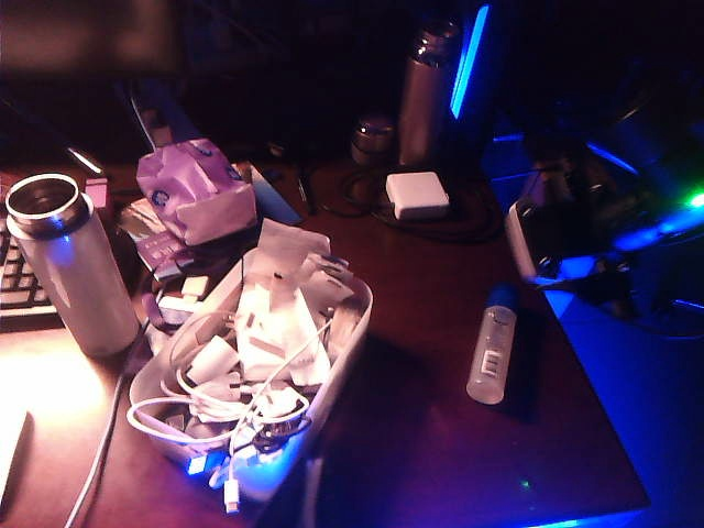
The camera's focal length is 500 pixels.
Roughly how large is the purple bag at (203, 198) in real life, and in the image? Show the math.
True size ≈ 14.4 cm
Edges: (168, 144), (226, 233)
Size in pixels = sqrt((226 - 168)^2 + (233 - 144)^2) = 106 px
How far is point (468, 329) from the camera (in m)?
0.606
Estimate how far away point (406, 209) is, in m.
0.709
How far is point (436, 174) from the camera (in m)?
0.762
